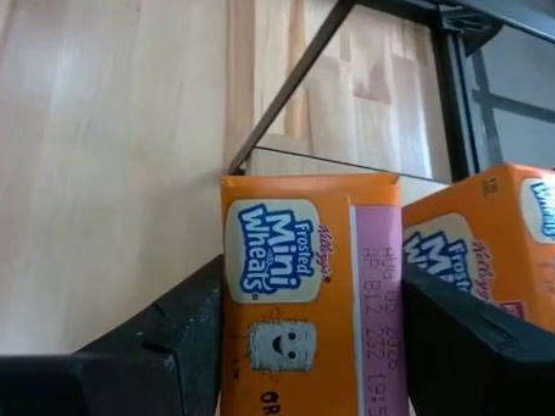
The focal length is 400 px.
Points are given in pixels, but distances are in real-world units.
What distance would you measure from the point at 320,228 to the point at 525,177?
3.43 inches

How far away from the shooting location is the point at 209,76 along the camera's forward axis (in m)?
0.289

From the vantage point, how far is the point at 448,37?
1.221ft

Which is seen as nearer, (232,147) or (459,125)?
(232,147)

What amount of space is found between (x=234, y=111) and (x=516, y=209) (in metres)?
0.205

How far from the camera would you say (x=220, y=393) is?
0.085 metres

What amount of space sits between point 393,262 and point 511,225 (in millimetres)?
67

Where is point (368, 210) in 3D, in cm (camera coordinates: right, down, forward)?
(2.0, 0.1, 8.8)

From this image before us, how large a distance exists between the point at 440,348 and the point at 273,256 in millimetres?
37

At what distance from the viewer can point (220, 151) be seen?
275 mm

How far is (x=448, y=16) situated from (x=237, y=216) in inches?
14.74

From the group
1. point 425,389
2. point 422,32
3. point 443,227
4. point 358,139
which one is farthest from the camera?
point 422,32

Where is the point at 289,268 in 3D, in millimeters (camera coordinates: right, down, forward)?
(3, 13, 86)

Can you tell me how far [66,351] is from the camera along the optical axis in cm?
21.1

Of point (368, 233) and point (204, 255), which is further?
point (204, 255)

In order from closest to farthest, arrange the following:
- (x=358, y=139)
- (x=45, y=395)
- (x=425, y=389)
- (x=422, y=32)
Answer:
(x=45, y=395) → (x=425, y=389) → (x=358, y=139) → (x=422, y=32)

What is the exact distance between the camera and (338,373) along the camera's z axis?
84 millimetres

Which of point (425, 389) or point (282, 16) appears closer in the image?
point (425, 389)

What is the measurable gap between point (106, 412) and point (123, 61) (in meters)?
0.271

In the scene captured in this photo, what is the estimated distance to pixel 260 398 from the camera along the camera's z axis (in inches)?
3.26

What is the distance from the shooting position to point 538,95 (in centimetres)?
177.1

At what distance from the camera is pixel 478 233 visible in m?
0.140

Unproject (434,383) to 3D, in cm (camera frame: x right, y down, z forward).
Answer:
(3.1, 3.4, 7.7)
